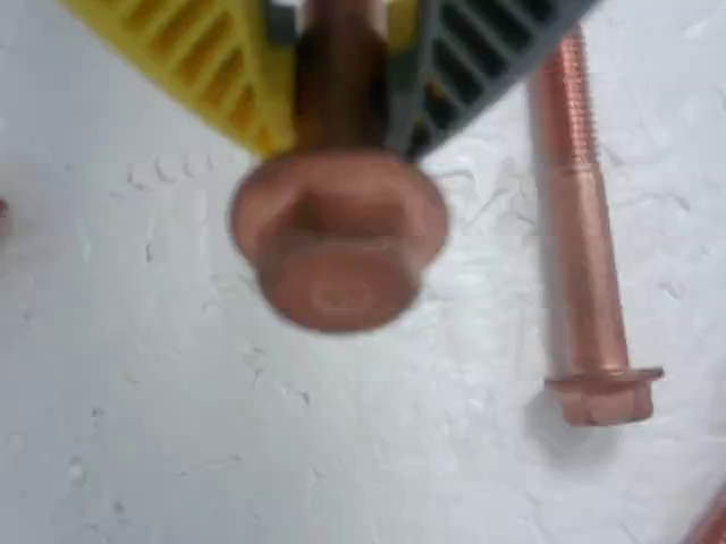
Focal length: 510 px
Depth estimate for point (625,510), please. approx. 18.9 cm
